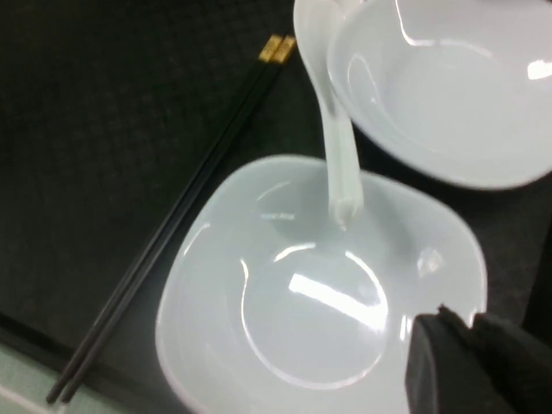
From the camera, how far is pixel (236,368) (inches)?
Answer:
8.6 in
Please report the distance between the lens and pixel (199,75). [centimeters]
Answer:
29.9 cm
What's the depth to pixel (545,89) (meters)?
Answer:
0.271 m
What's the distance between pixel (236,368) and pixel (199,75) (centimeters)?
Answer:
16.7 cm
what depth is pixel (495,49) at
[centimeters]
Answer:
29.4 cm
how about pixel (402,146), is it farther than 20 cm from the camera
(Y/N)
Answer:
Y
